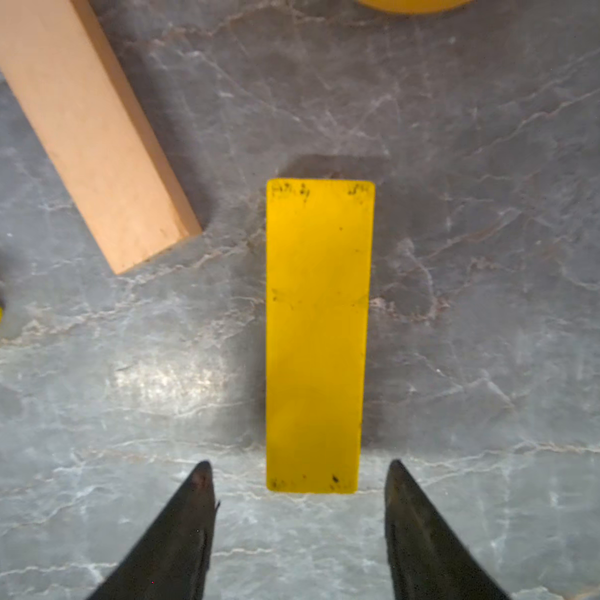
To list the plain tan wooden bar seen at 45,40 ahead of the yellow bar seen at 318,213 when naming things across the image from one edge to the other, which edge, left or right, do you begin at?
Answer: Left
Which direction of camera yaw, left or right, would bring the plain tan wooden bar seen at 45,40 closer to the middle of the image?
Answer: Left
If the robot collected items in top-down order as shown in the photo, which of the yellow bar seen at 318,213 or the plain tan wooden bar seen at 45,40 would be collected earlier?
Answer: The plain tan wooden bar
